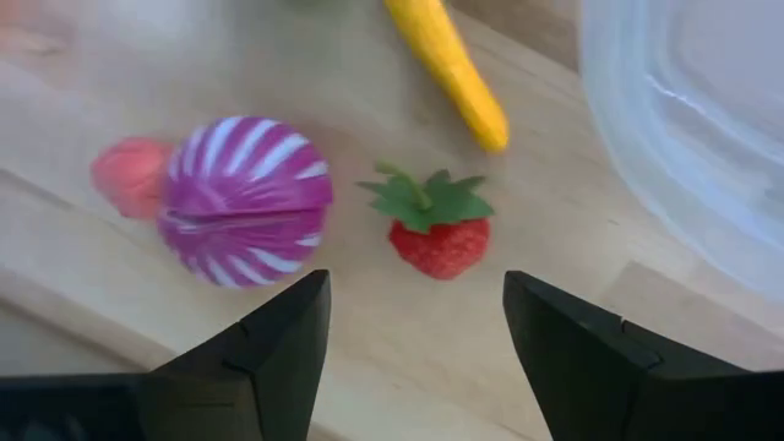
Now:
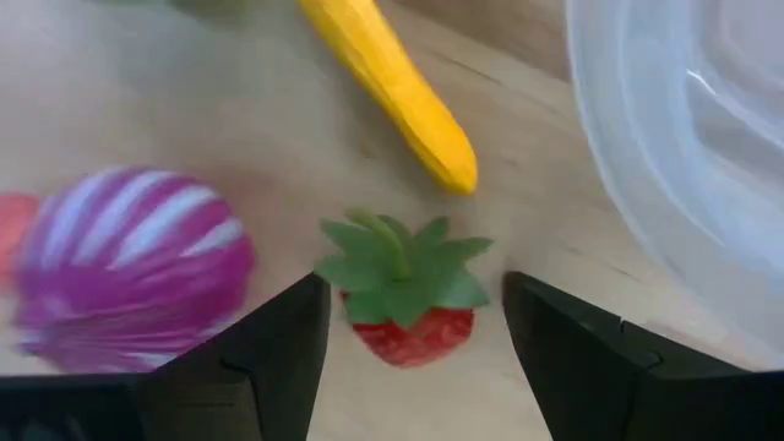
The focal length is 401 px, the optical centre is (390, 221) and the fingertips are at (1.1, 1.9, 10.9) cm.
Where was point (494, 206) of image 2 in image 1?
[520, 164]
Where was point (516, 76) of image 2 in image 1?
[539, 67]
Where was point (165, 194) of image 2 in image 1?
[279, 135]
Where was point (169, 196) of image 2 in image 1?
[282, 137]
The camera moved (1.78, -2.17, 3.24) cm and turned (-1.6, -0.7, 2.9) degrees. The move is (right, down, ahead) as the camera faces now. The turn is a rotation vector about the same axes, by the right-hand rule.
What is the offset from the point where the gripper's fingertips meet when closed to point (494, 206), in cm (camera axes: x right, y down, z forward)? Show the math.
Match in image 1: (520, 164)
Lens distortion: small
With the camera's turn undone = (520, 164) rotated by (1.6, 0.7, -2.9) degrees = (523, 146)
Shift in y = 146 − 206 = -60 px
Pixels from centre = 146 − 221 = -75 px
Depth = (focal length × move down − pixels from centre × move ahead) / shift = (401 × (-2.17) − (-75) × 3.24) / (-60) = (-870.17 − (-243)) / (-60) = -627.17 / (-60) = 10.5 cm
Right of the camera = (x − centre x) × depth / focal length = (494 − 390) × 10.5 / 401 = 2.7 cm
Down from the camera = (y − centre y) × depth / focal length = (206 − 221) × 10.5 / 401 = -0.4 cm
From the fingertips = (right, down, depth) − fingertips = (2.7, -0.4, 10.5) − (1.1, 1.9, 10.9) = (1.6, -2.3, -0.4) cm
Between the fingers? no
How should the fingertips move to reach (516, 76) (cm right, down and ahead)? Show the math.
Match in image 1: (539, 67)
Lens distortion: small
With the camera's turn undone = (539, 67) rotated by (1.6, 0.7, -2.9) degrees = (538, 46)
Shift in y = 46 − 76 = -30 px
Pixels from centre = 46 − 221 = -175 px
Depth = (focal length × move down − pixels from centre × move ahead) / shift = (401 × (-2.17) − (-175) × 3.24) / (-30) = (-870.17 − (-567)) / (-30) = -303.17 / (-30) = 10.1 cm
Right of the camera = (x − centre x) × depth / focal length = (516 − 390) × 10.1 / 401 = 3.2 cm
Down from the camera = (y − centre y) × depth / focal length = (76 − 221) × 10.1 / 401 = -3.7 cm
From the fingertips = (right, down, depth) − fingertips = (3.2, -3.7, 10.1) − (1.1, 1.9, 10.9) = (2.1, -5.6, -0.8) cm
Between the fingers? no
